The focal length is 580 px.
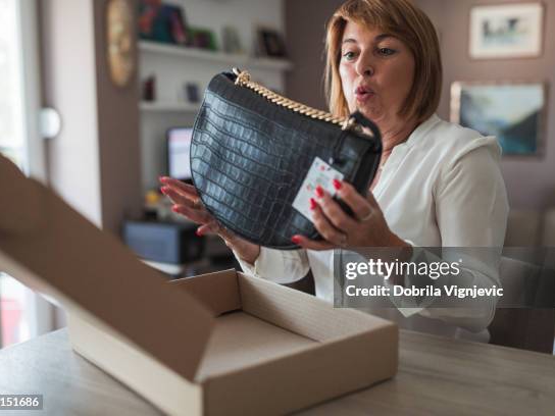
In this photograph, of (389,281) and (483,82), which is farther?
(483,82)

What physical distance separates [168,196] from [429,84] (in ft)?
2.16

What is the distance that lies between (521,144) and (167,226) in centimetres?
270

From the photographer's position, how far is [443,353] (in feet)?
2.87

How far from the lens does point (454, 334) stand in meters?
1.29

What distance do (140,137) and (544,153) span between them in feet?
9.24

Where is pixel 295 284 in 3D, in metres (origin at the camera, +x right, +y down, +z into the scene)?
(0.04, 0.18, 1.38)

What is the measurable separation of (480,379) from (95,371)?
526 mm

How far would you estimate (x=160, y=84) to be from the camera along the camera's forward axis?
3674 mm

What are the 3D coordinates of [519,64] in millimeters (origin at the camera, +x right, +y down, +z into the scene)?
(1732, -1025, 4172)

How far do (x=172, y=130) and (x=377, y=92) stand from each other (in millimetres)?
2477

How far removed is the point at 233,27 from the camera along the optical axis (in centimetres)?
420

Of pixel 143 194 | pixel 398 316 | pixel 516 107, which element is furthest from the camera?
pixel 516 107

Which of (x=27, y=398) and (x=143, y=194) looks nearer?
(x=27, y=398)

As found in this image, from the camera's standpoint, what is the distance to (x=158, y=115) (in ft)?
12.1

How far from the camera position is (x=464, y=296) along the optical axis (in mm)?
1084

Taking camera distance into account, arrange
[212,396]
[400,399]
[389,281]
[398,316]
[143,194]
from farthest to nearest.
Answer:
[143,194]
[398,316]
[389,281]
[400,399]
[212,396]

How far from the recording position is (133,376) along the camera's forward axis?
0.73 metres

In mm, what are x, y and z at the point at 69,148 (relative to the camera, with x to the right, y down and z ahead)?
(-1071, -308, 3010)

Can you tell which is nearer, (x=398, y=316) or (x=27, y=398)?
(x=27, y=398)

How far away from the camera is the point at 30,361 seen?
0.85 m

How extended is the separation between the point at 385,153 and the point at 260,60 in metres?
3.14

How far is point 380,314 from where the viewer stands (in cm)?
124
